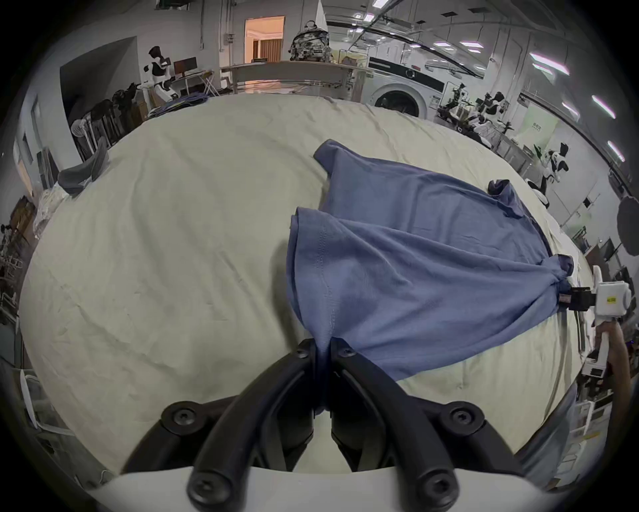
What's the camera's distance to the spot at x=213, y=298, in mm?
148 millimeters
Give me the range from the camera to the spot at x=265, y=261. Use mm.
173 millimeters
From this vantage point, how far off is the spot at x=357, y=192, in mm?
231 millimeters
Which has more distance from the camera: the spot at x=439, y=120 or the spot at x=388, y=355?
the spot at x=439, y=120
Estimate the distance between the camera and the spot at x=177, y=304. Use mm.
137 millimeters
Tell me how far into the scene the spot at x=265, y=185 sits, measured from the camera. Use mm.
230 millimeters
How far are the spot at x=265, y=261 and the spot at x=388, y=355 from each other, in mm?
142 millimeters
